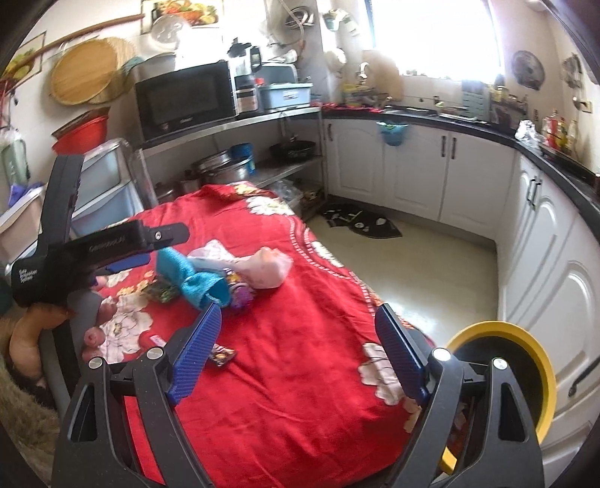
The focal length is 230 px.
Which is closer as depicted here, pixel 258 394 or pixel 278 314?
pixel 258 394

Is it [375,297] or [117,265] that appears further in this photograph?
[375,297]

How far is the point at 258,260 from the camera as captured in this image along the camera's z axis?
31.5 centimetres

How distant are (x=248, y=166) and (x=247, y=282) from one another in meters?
1.009

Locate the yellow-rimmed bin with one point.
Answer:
(524, 338)

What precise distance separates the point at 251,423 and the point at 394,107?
1.858 metres

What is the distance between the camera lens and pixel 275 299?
32.7 cm

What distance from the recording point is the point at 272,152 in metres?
1.492

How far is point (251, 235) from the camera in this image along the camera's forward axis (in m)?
0.454

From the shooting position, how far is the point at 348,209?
166.0 centimetres

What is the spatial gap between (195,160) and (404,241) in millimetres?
1385

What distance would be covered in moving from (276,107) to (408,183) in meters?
0.939

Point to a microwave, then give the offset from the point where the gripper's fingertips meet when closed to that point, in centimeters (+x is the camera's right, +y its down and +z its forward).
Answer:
(184,97), offset (-44.6, -62.0, 54.8)

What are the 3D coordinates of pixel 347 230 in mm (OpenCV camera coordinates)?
(325, -110, 1509)

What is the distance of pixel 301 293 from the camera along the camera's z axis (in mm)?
338

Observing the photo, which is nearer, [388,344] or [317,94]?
[388,344]

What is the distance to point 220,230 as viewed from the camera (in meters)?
0.495

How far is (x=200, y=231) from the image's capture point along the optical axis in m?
0.513

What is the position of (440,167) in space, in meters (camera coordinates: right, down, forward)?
(0.833, -0.467, 1.107)
